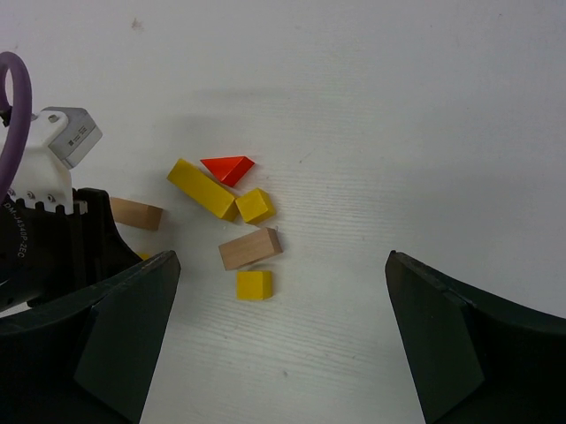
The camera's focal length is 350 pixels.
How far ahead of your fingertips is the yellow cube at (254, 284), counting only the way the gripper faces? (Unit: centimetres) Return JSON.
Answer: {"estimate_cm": 6.8}
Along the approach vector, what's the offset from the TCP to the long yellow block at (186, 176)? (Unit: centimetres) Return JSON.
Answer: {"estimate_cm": 16.4}
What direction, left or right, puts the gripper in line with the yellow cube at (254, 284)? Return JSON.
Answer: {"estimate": "left"}
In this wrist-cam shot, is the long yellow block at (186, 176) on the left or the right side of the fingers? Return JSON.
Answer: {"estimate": "left"}
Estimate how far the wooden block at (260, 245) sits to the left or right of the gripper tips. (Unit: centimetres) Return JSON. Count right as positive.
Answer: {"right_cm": -1.8}
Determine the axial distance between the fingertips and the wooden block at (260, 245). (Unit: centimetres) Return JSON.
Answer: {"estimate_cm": 9.6}
